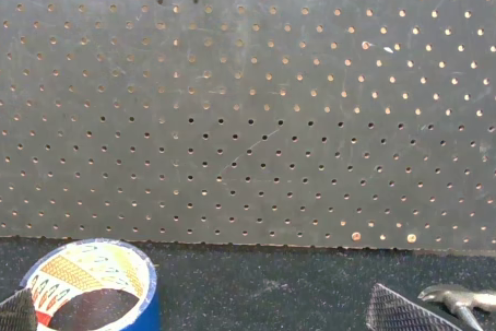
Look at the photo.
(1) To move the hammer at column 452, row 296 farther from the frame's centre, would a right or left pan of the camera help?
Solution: left
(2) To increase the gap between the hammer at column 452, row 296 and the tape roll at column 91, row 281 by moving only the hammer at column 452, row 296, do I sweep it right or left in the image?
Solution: right
